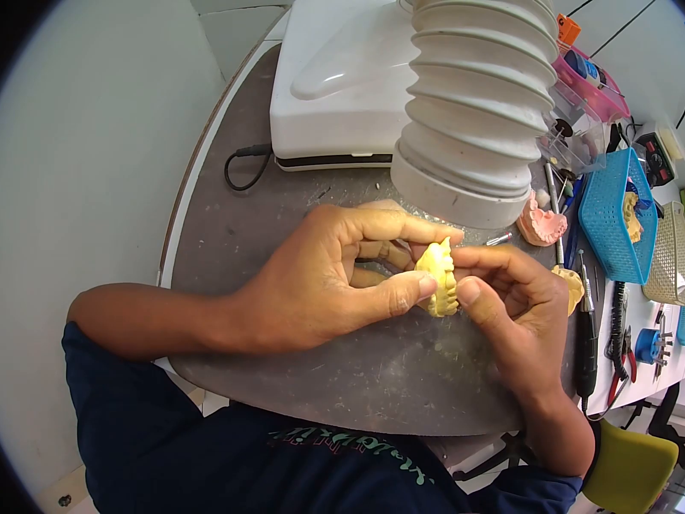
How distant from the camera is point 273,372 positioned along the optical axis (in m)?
0.200

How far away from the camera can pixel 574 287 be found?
18.5cm

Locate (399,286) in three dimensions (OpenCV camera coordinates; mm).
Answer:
(29, 15, 131)

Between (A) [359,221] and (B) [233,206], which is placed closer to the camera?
(A) [359,221]

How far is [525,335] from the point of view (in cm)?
12.4

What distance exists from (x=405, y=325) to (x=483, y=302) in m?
0.085

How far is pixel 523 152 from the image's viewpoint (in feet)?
0.222

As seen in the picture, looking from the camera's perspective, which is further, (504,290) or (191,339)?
(504,290)

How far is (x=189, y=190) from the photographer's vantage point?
216mm

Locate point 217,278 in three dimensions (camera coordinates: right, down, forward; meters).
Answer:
(-0.108, 0.017, 0.208)

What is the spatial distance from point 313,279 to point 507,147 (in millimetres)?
105

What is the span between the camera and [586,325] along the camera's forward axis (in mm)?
187

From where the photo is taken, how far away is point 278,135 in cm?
16.4

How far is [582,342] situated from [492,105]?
29.0 cm

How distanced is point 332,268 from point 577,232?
27.7 centimetres

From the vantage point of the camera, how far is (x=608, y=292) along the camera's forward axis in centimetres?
20.7

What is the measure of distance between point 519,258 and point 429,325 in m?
0.096

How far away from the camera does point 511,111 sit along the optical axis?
0.059 meters

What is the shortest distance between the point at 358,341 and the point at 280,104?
187 mm

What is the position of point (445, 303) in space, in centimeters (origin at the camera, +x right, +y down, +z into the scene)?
(6.5, 2.9, 15.6)
